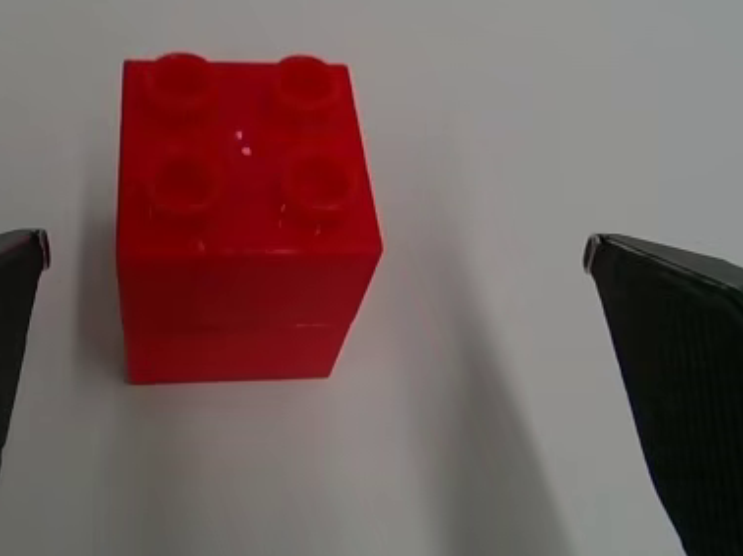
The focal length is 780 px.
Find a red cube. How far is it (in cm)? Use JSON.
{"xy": [248, 238], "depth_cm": 9.2}
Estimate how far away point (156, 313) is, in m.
0.101
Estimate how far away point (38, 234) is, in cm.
9.6
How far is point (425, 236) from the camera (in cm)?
13.7
